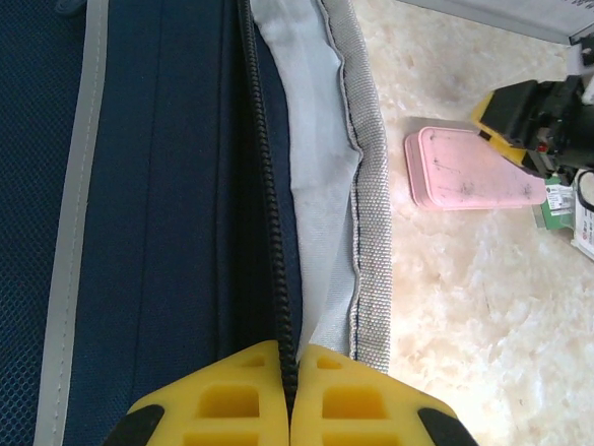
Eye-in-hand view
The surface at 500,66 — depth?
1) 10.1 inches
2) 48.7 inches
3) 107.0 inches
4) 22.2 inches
4) 22.2 inches

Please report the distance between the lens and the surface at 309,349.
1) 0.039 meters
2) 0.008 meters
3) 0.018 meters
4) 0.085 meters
4) 0.085 meters

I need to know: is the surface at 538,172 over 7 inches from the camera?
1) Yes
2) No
1) Yes

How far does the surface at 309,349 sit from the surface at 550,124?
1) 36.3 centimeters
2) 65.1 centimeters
1) 36.3 centimeters

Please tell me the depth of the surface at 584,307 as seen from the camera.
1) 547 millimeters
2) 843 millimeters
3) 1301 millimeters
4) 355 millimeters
1) 547 millimeters

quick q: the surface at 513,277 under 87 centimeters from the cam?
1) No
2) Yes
2) Yes

